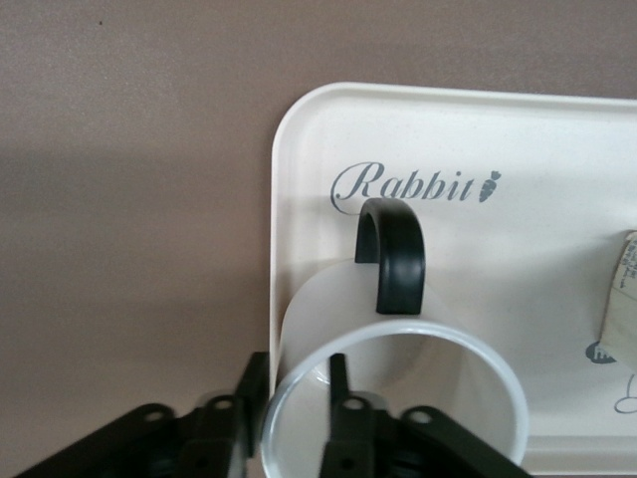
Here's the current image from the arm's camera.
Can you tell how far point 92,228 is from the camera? In camera coordinates, point 92,228 has a depth of 19.8 cm.
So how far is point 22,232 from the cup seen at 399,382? The distance from point 22,232 to the cup seen at 399,382 is 21.9 cm.
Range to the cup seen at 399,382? The cup seen at 399,382 is at a depth of 22.4 cm.
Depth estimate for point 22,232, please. From the look of it, point 22,232 is 19.7 cm from the camera.
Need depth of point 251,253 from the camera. From the lens, point 251,253 is about 20.6 cm away.
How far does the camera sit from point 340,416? Looking through the camera, point 340,416 is about 11.3 cm away.
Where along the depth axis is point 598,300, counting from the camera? The depth of point 598,300 is 22.0 cm.
